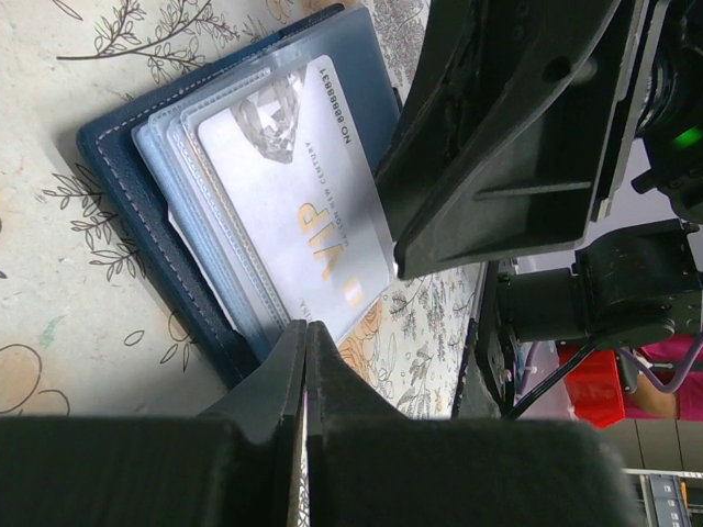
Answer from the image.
[request] In this picture, how far from the camera is pixel x=540, y=145?
Options: 6.1 cm | 17.3 cm | 12.2 cm | 8.7 cm
[reply] 17.3 cm
[request] From this vantage point, how far off is pixel x=197, y=231?
Options: 11.7 cm | 23.8 cm
[reply] 11.7 cm
[request] Quick one: pixel x=381, y=328 or pixel x=499, y=62, which is farther out from the camera?
Options: pixel x=499, y=62 | pixel x=381, y=328
[reply] pixel x=381, y=328
